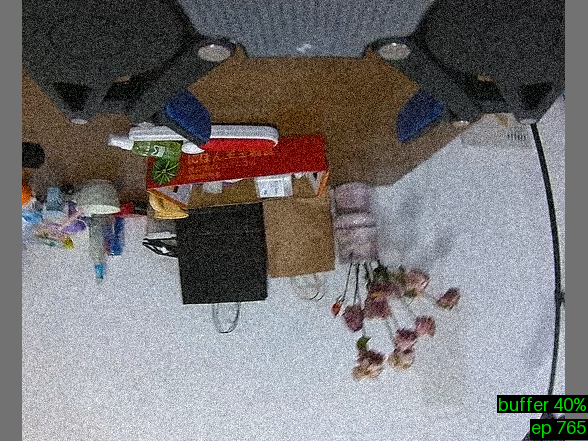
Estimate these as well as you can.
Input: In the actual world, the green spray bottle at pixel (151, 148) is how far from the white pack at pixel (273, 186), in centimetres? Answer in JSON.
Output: {"value_cm": 30.6}
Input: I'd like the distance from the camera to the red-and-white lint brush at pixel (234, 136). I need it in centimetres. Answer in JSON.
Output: {"value_cm": 44.9}
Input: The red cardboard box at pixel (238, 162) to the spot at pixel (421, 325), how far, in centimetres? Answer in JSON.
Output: {"value_cm": 66.2}
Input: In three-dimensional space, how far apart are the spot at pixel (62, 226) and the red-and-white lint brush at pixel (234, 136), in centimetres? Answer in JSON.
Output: {"value_cm": 53.8}
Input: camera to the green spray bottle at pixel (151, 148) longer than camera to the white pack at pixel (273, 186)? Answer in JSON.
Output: {"value": false}
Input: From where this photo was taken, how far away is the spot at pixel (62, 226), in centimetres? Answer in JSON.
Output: {"value_cm": 61.6}
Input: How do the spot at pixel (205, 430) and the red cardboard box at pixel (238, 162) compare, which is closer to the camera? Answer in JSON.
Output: {"value": "red cardboard box at pixel (238, 162)"}
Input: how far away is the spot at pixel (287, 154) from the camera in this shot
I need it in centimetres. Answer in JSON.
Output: {"value_cm": 51.9}
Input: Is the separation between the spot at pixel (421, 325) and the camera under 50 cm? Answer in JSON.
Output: {"value": false}
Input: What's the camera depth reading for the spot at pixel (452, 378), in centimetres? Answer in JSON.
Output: {"value_cm": 95.5}
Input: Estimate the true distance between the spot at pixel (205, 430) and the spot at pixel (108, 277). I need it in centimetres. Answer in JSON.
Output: {"value_cm": 65.3}
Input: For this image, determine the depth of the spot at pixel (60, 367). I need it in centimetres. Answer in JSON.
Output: {"value_cm": 88.9}
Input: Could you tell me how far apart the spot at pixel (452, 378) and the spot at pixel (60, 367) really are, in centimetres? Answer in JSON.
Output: {"value_cm": 156.9}
